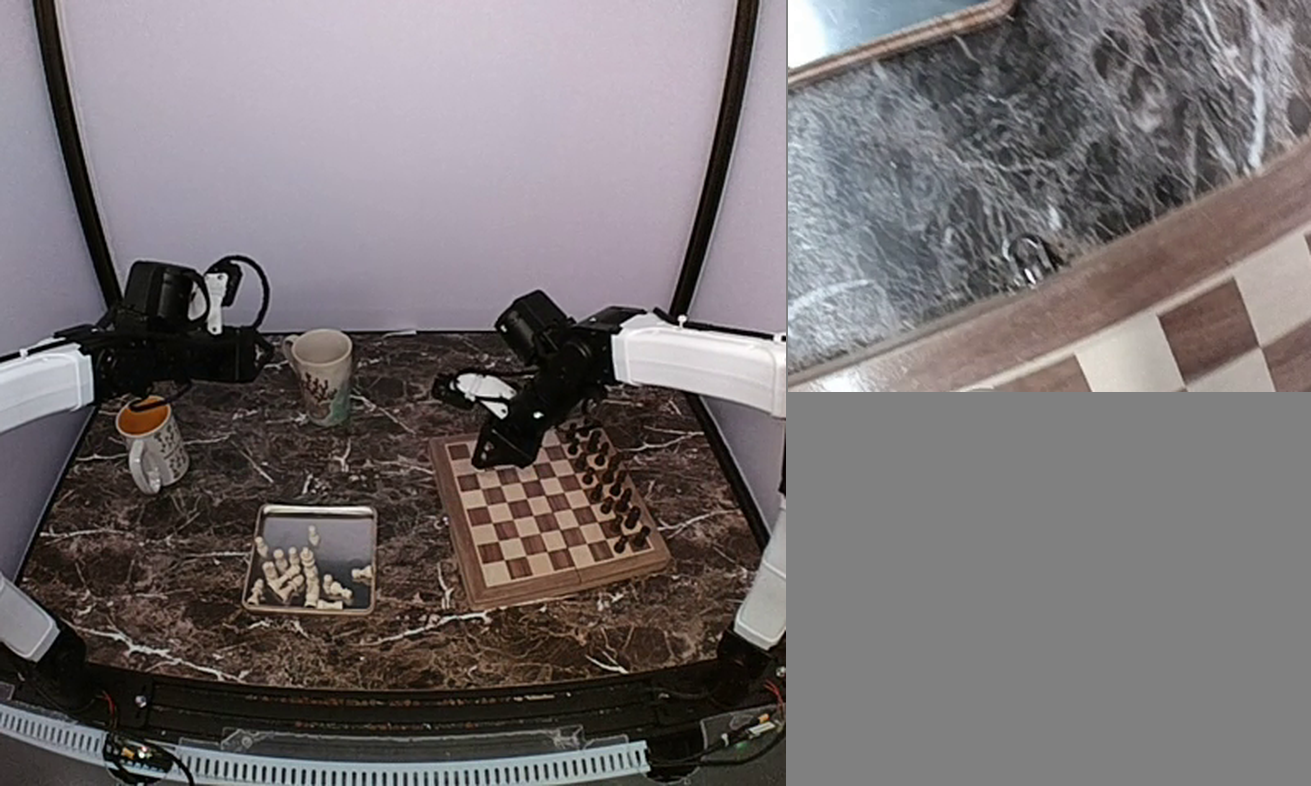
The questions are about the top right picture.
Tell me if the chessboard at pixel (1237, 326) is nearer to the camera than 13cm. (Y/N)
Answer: N
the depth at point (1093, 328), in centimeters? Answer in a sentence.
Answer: In this image, the depth of point (1093, 328) is roughly 18cm.
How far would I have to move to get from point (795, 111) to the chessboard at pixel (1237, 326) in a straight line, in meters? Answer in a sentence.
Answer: The straight-line distance between point (795, 111) and the chessboard at pixel (1237, 326) is 0.19m.
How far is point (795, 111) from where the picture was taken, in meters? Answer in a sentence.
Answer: Measured from the camera, point (795, 111) is 0.20m away.
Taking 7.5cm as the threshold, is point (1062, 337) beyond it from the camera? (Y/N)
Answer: Y
